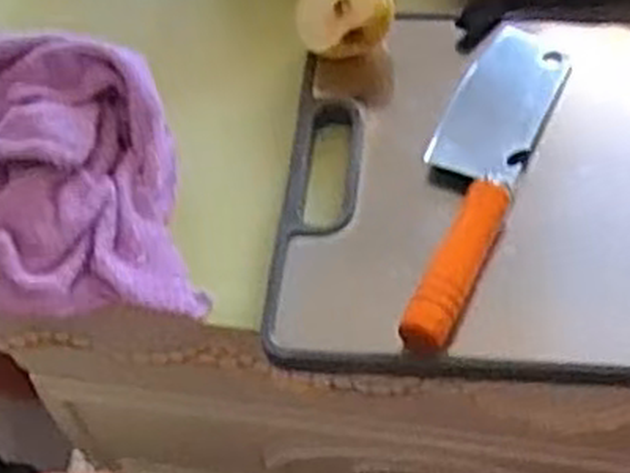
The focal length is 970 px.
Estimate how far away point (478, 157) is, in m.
0.499
